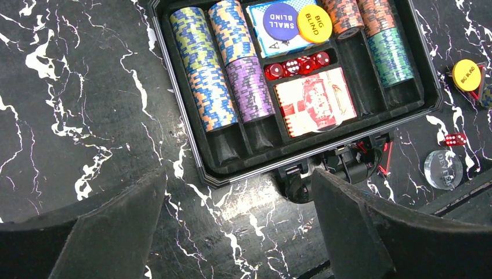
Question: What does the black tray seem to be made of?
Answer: Molded plastic

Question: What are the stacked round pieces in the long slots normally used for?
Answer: They are normally used for placing bets in games such as poker.

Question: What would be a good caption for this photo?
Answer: A poker set in a black tray sits on a dark, white-veined surface, seen from above a gripper.

Question: Is 0.18 m more than the distance from the fingertips to the yellow disc at 314,24? (Y/N)
Answer: N

Question: What's the sideways correction so the jaws line up with the card deck at 314,102?
Answer: The lateral shift required before the jaws line up with the card deck at 314,102 is 0.088 m right.

